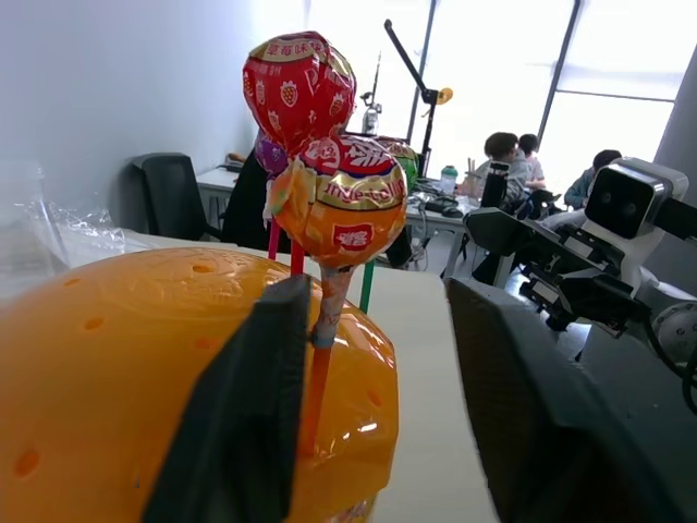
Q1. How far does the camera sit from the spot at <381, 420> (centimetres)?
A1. Around 12.0 centimetres.

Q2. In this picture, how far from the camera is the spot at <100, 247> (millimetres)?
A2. It's about 603 millimetres away.

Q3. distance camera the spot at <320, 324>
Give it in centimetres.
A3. 12.2 centimetres from the camera.

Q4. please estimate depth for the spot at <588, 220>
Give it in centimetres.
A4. 30.8 centimetres, roughly.

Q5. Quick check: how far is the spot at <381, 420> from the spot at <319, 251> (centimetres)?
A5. 5.2 centimetres or so.

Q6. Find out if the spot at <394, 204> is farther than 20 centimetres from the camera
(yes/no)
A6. no

